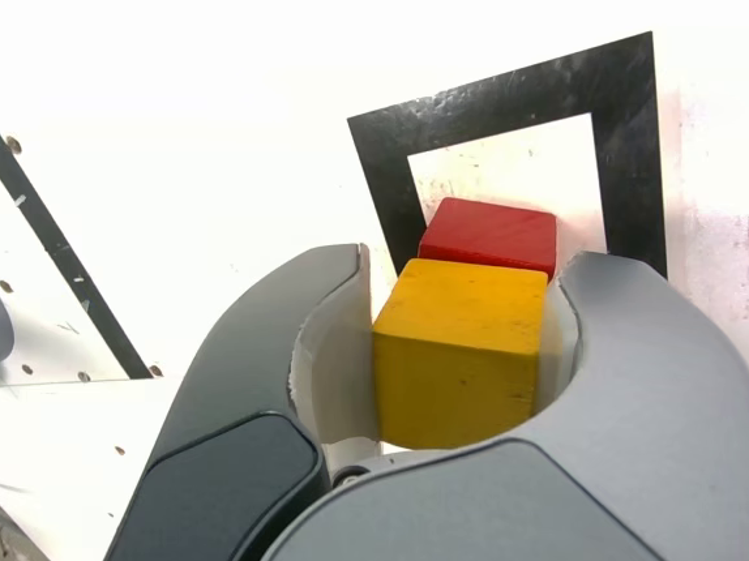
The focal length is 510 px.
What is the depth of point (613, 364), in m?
0.072
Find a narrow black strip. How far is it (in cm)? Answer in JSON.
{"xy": [63, 245], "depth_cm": 26.6}
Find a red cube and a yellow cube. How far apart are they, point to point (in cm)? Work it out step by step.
Red cube: at (492, 236), depth ≈ 15.8 cm
Yellow cube: at (459, 356), depth ≈ 11.4 cm
Offset across the image ≈ 3.7 cm
Depth offset = 15.8 - 11.4 = 4.4 cm
Straight-line distance = sqrt(offset across the image^2 + depth offset^2) = sqrt(3.7^2 + 4.4^2) = 5.7 cm
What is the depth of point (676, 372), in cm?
7.0
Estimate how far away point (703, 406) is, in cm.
6.4
